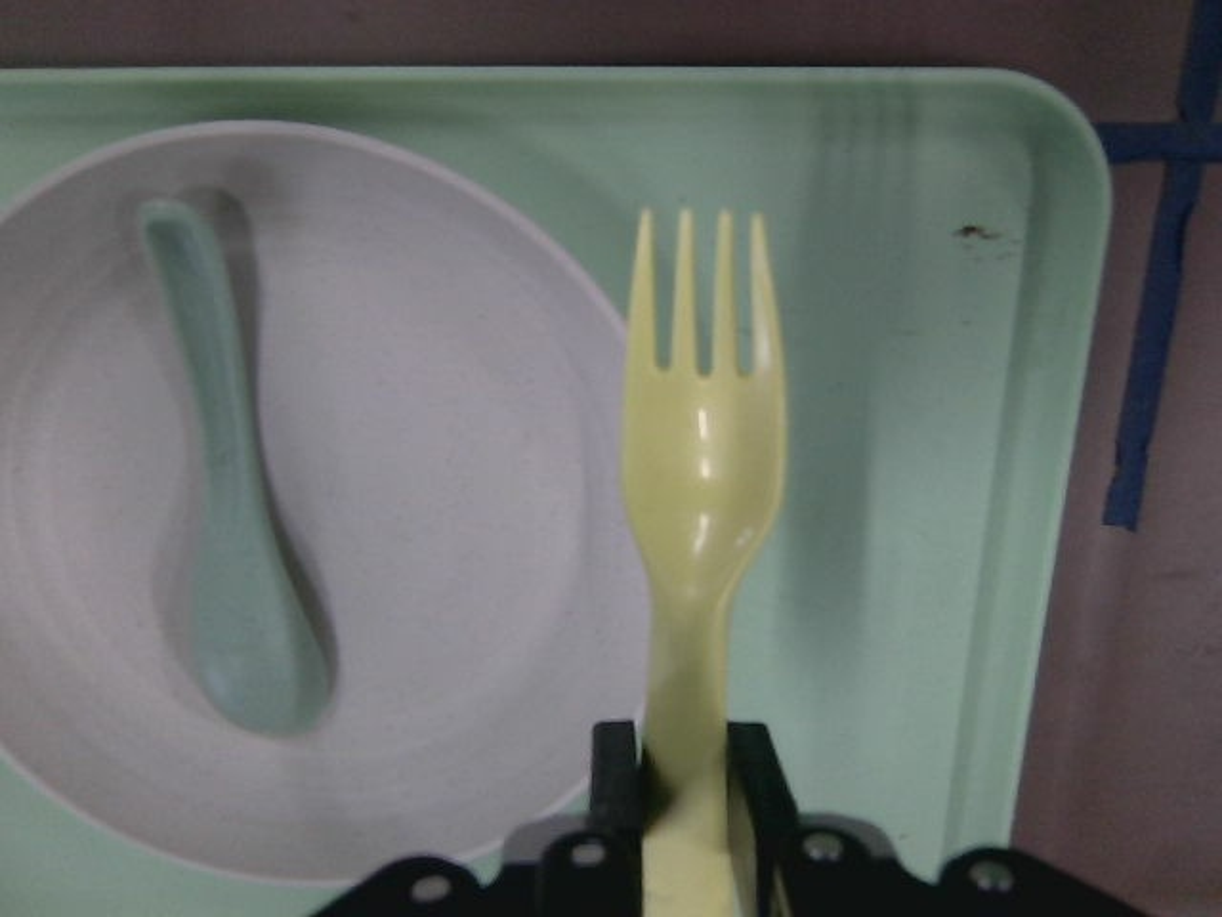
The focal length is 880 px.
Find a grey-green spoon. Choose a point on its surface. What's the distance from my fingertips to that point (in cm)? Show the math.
Where the fingertips would meet: pixel (682, 784), depth ≈ 16.0 cm
Grey-green spoon: pixel (256, 650), depth ≈ 23.4 cm
Forward = object depth - fingertip depth = 23.4 - 16.0 = 7.4 cm
Right of the fingertips ≈ -10.8 cm
Down from the fingertips ≈ -0.8 cm
Distance = √(forward² + right² + down²) = √(7.4² + (-10.8)² + (-0.8)²) = 13.1 cm
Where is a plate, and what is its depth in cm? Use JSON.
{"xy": [440, 352], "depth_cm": 22.5}
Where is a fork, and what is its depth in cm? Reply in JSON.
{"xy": [701, 463], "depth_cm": 14.8}
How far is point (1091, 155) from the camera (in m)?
0.208
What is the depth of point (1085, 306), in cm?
22.1
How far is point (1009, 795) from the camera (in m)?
0.264
